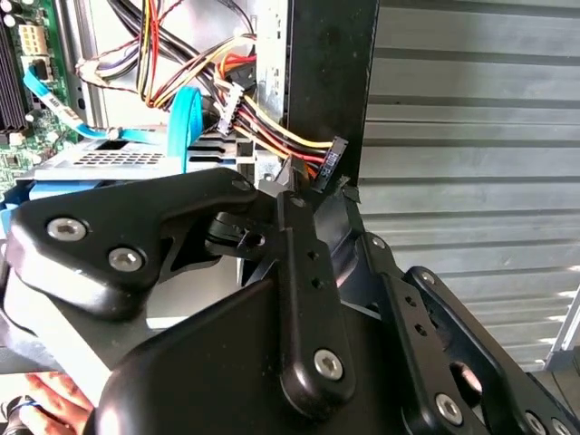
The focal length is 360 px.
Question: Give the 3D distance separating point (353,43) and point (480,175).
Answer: About 301 mm.

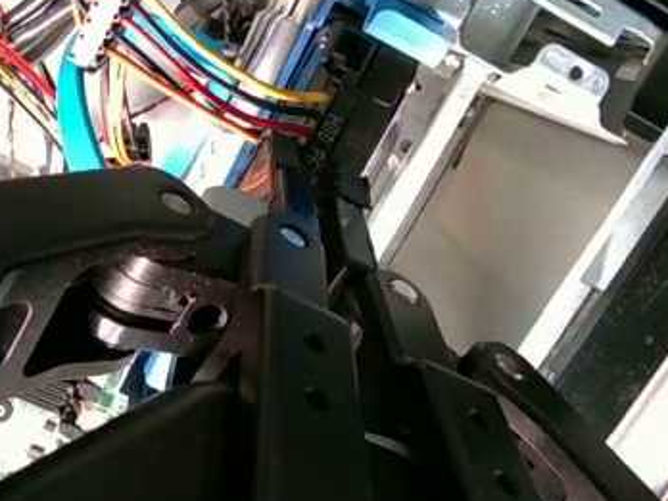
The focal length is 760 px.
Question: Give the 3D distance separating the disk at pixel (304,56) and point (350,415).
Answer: About 107 mm.

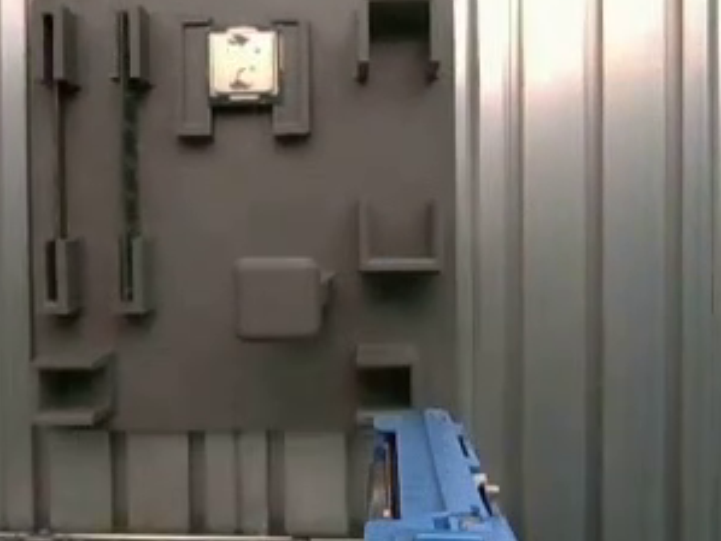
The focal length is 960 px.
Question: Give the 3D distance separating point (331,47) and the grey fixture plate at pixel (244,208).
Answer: About 89 mm.

